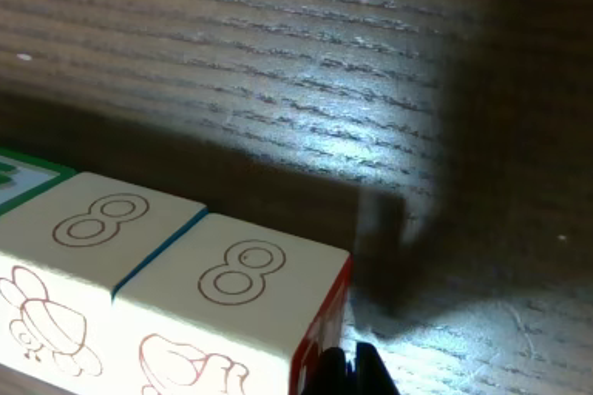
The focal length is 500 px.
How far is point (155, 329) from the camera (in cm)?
8.2
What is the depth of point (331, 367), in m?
0.080
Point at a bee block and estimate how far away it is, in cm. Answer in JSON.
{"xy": [229, 307], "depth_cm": 8.3}
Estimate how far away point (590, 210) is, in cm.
7.7
